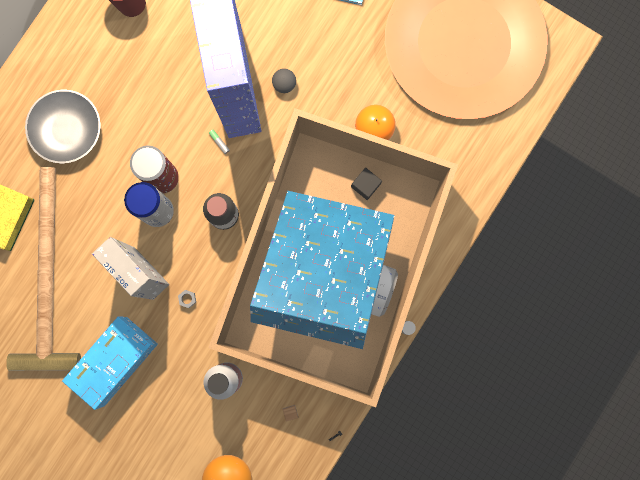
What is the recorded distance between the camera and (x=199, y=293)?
1.416 m

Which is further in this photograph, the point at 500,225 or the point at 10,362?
the point at 500,225

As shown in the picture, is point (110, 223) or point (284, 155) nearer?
point (284, 155)

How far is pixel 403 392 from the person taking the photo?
2.267 metres

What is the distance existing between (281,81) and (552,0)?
4.081 ft

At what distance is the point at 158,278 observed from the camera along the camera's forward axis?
134.7 cm

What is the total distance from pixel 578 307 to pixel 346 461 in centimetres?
72.2

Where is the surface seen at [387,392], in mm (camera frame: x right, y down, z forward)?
(174, 393, 2267)

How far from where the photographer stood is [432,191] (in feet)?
4.695

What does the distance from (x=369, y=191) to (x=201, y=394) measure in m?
0.419

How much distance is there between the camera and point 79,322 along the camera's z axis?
1.411 metres

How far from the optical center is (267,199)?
1.310 meters

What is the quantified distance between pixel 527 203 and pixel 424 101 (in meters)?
0.971

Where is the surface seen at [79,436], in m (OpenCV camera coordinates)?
(-0.381, 0.311, 1.393)

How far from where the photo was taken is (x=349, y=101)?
1448 millimetres

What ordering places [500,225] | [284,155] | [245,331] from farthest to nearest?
[500,225], [245,331], [284,155]

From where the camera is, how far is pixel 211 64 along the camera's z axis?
1153 millimetres
